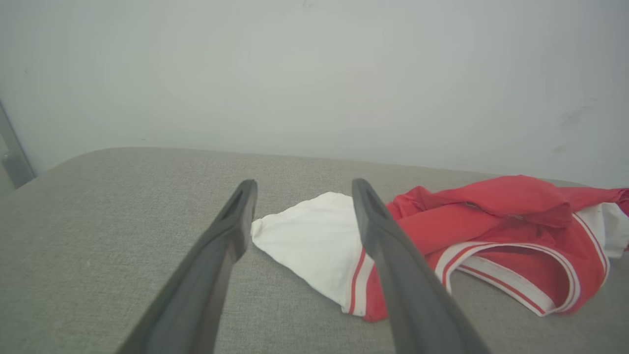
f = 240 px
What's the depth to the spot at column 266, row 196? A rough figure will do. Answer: 32 cm
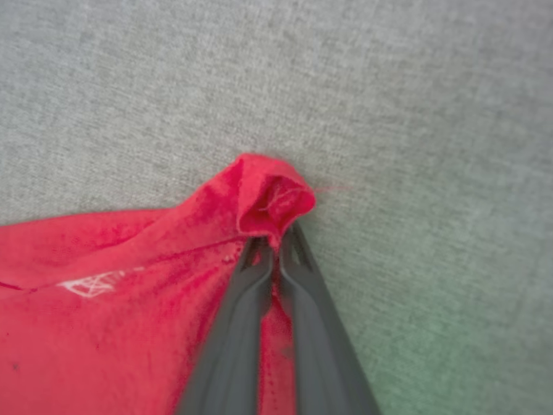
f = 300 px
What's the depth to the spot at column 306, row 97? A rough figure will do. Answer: 10 cm
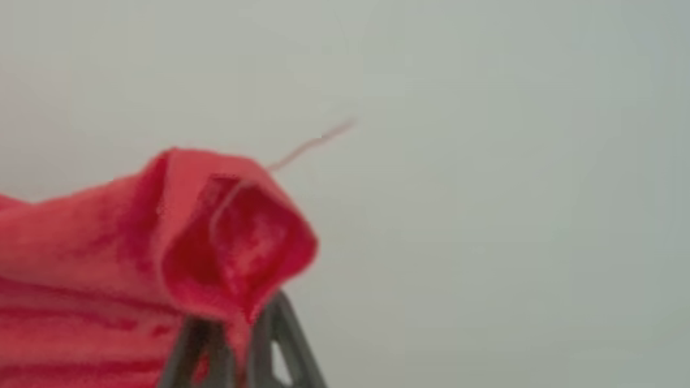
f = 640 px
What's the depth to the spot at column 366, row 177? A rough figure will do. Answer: 28 cm
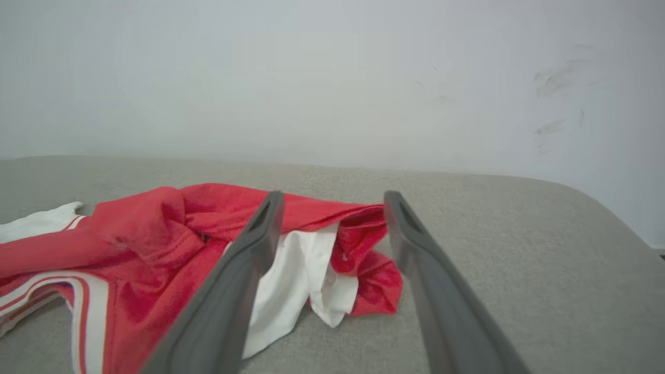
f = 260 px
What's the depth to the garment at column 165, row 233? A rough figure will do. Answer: 17 cm
